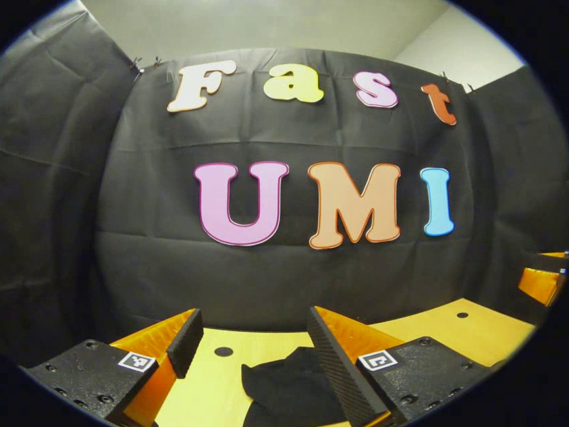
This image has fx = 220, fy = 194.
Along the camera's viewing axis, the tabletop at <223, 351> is 44.5 cm out.
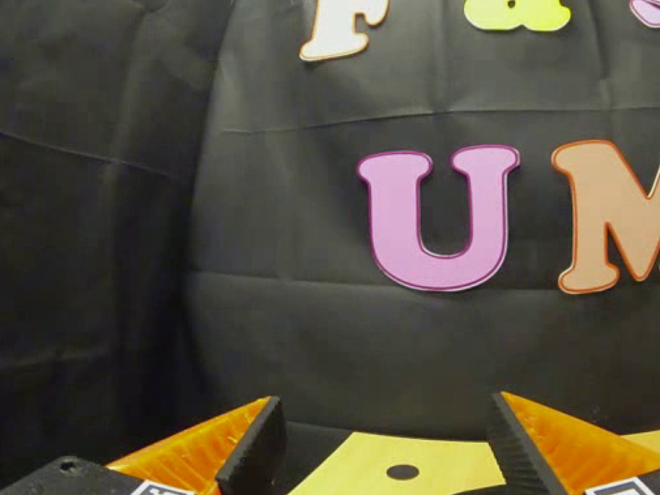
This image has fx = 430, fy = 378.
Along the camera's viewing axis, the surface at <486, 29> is 69.3 cm out.
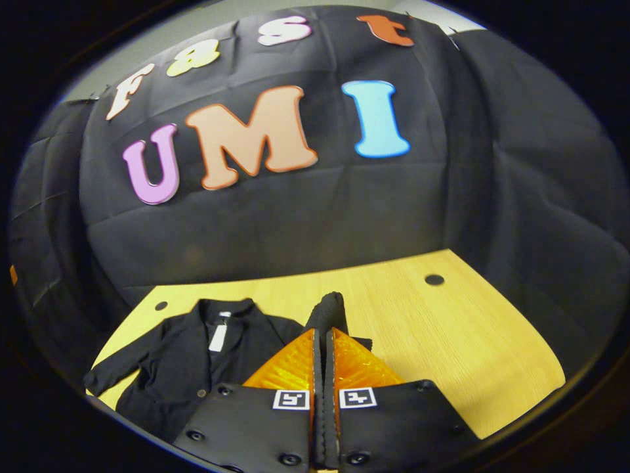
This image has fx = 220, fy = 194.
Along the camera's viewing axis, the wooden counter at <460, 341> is 27.4 cm out.
